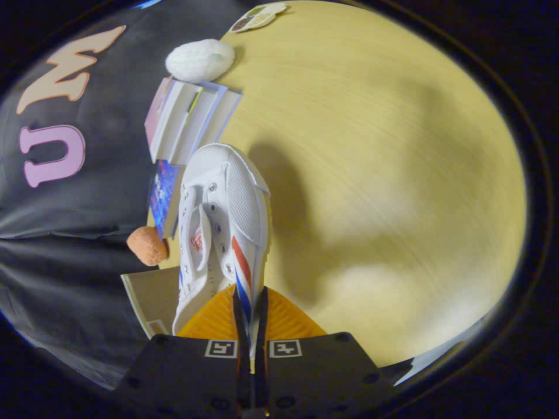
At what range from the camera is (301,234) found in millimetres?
225

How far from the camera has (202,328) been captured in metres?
0.076

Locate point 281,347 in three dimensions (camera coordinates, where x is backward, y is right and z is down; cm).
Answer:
(-6.0, 0.4, 6.7)

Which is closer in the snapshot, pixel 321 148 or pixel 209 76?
pixel 321 148

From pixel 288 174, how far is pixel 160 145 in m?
0.213

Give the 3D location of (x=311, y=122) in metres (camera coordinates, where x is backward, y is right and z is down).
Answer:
(-0.202, 0.041, -0.117)

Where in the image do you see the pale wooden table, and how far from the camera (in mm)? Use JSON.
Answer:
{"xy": [388, 174], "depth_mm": 162}

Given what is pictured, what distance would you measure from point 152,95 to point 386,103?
2.062 feet

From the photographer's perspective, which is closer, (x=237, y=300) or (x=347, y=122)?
(x=237, y=300)

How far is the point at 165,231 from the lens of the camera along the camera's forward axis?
423 mm

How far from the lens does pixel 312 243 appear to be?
217 mm

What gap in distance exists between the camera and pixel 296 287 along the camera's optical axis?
0.770 feet

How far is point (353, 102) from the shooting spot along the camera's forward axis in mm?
168

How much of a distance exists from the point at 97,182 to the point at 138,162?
20.6 cm

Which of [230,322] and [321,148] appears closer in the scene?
[230,322]

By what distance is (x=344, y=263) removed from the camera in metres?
0.196

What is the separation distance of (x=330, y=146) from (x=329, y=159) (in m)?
0.017

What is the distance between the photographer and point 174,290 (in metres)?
0.283
